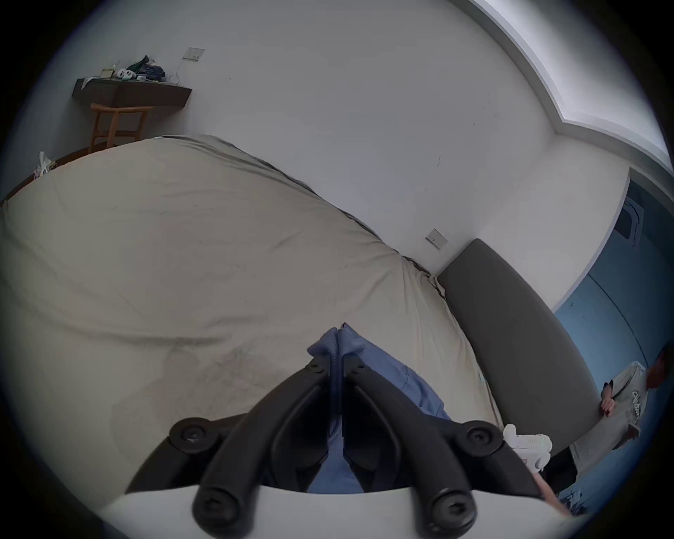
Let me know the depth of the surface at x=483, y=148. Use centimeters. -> Looks like 92.8 centimeters.
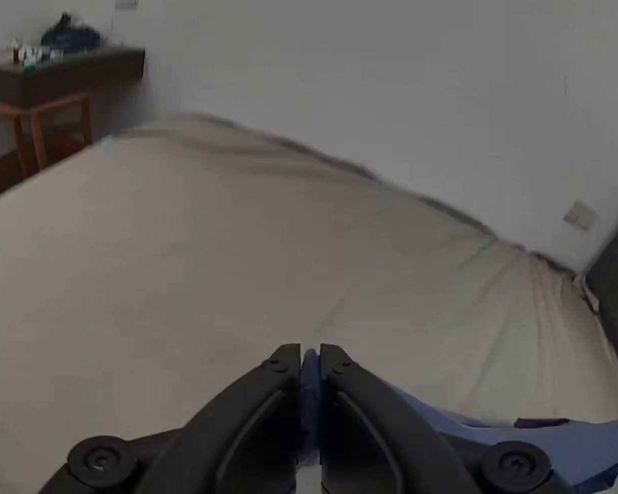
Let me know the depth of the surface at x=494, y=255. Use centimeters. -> Looks like 85.1 centimeters.
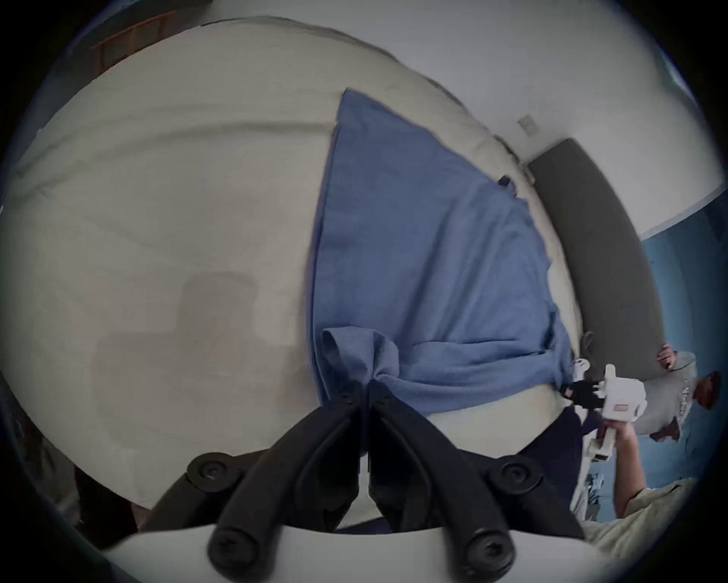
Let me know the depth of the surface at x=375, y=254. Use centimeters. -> Looks like 19.0 centimeters.
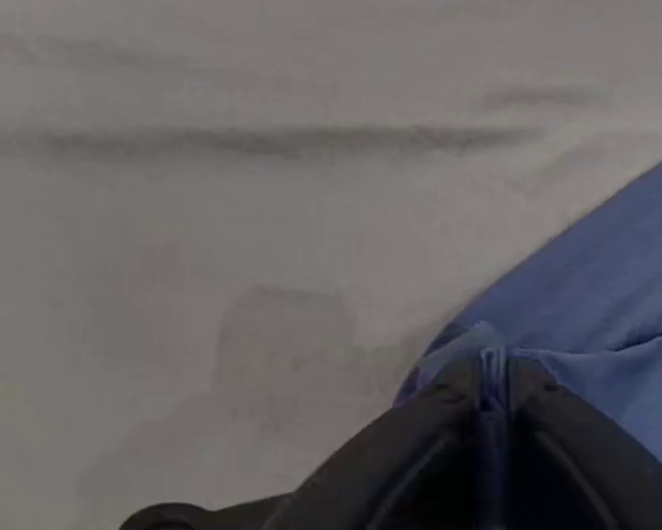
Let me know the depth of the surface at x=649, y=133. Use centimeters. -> Looks like 24.7 centimeters.
